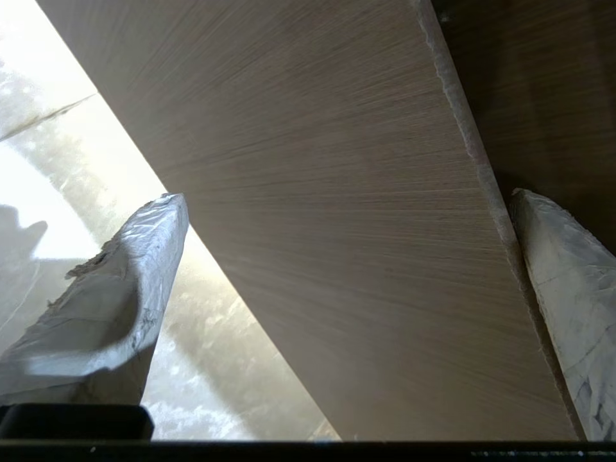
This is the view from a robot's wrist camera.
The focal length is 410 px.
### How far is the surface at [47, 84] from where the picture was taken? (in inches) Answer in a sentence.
Relative to the camera, the surface at [47, 84] sits at a depth of 16.2 inches.

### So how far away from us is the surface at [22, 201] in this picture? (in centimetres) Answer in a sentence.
In this image, the depth of the surface at [22, 201] is roughly 41.4 centimetres.

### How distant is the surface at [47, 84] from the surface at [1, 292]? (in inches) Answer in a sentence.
The straight-line distance between the surface at [1, 292] and the surface at [47, 84] is 8.4 inches.

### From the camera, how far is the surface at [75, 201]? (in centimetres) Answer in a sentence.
Seen from the camera, the surface at [75, 201] lies at a depth of 43.7 centimetres.

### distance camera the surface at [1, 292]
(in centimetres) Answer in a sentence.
From the lens, the surface at [1, 292] is about 41.4 centimetres away.

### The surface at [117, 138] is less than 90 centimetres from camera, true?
yep

